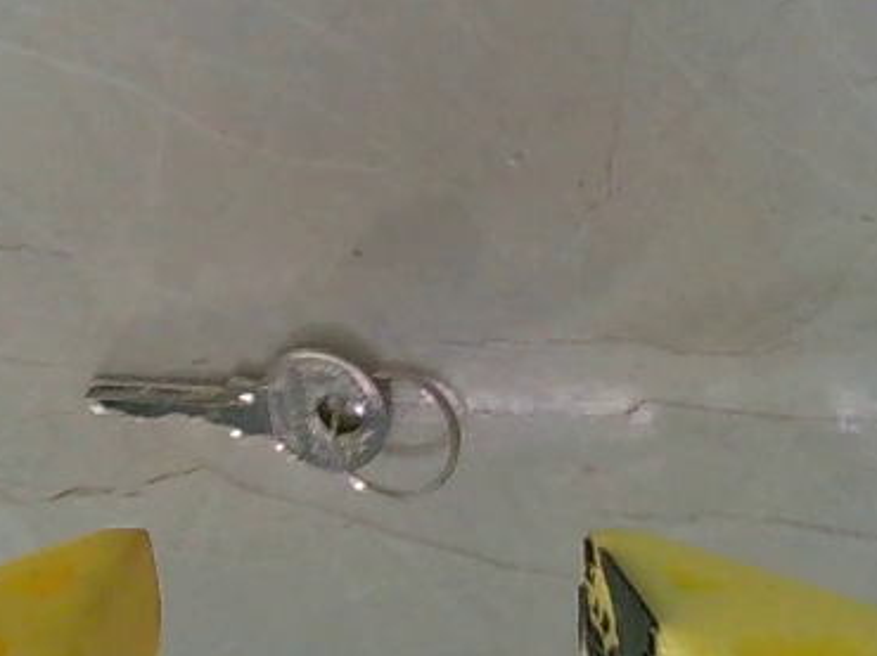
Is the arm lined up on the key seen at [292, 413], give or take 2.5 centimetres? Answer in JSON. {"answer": true}
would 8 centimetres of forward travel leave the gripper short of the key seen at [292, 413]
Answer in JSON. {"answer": false}
